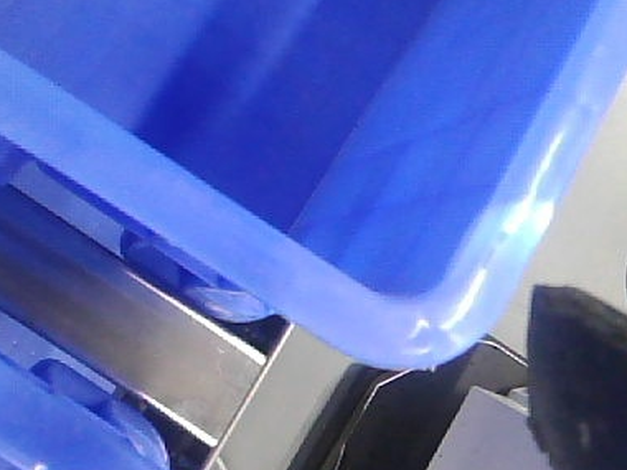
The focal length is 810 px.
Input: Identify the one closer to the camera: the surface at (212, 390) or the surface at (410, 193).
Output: the surface at (410, 193)
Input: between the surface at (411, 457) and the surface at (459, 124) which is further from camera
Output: the surface at (411, 457)
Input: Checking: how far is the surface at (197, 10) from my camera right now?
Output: 13.6 inches
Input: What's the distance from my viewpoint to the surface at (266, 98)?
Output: 13.7 inches
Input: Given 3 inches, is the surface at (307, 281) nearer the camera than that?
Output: no
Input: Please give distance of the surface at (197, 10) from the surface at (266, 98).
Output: 1.9 inches
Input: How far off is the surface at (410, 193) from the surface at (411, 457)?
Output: 29.7 inches
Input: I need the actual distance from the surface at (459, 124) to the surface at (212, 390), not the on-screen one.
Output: 5.4 inches
